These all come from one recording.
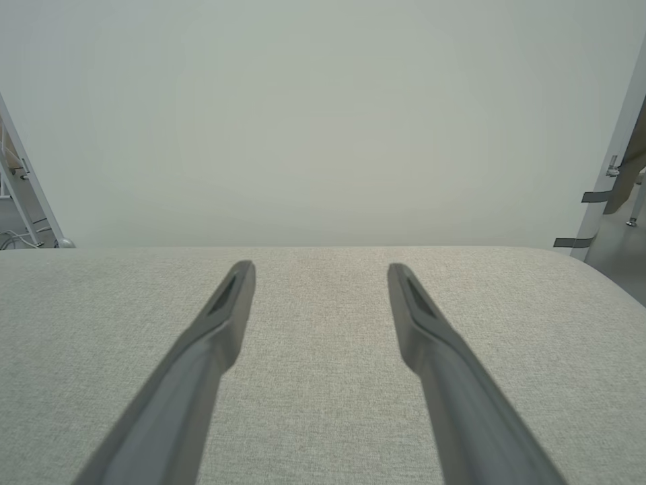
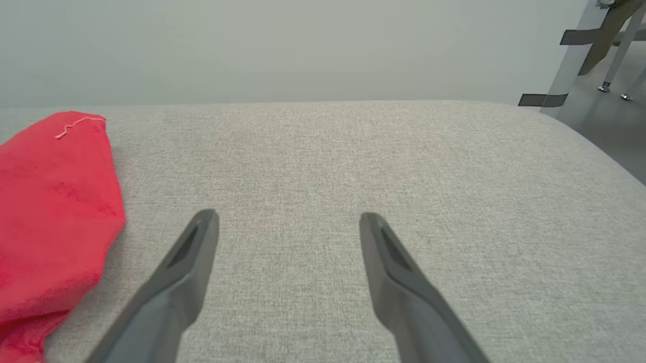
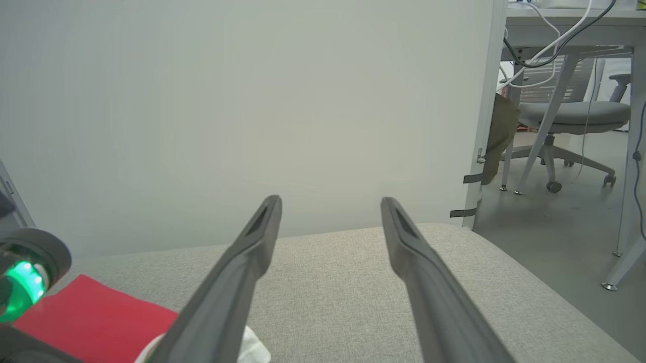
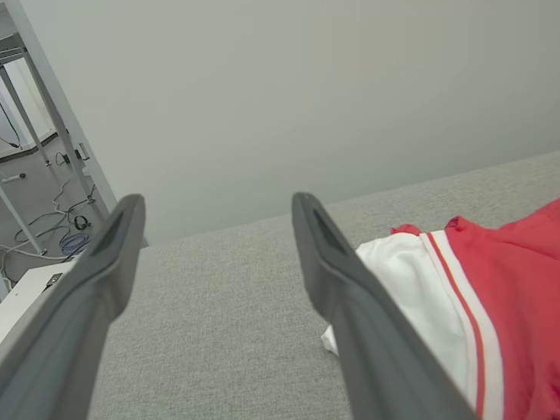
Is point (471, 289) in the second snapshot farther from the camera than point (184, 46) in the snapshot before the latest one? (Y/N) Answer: N.
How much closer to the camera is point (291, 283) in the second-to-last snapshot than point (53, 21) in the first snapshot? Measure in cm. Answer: 23.5 cm.
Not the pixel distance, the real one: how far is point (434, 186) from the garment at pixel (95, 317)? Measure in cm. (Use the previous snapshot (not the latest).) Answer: 63.6 cm.
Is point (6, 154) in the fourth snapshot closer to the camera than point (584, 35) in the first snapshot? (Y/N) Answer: N.
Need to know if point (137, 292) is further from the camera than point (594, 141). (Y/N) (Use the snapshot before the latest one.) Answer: N.
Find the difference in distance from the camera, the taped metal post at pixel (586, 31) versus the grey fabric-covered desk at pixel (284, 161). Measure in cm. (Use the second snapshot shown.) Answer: 23.5 cm.
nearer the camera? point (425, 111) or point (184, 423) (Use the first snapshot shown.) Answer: Point (184, 423).
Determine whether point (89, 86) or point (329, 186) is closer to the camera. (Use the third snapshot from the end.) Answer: Point (329, 186).
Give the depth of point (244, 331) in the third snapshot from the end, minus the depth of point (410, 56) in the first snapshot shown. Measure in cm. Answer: -36.3 cm.
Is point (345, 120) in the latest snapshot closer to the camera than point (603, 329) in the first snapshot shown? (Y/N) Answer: N.
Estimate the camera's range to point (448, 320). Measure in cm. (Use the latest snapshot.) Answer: 26.2 cm.
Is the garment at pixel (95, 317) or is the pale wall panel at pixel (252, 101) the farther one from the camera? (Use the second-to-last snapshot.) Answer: The pale wall panel.
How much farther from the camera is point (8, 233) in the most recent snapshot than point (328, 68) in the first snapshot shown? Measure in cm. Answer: 92.4 cm.
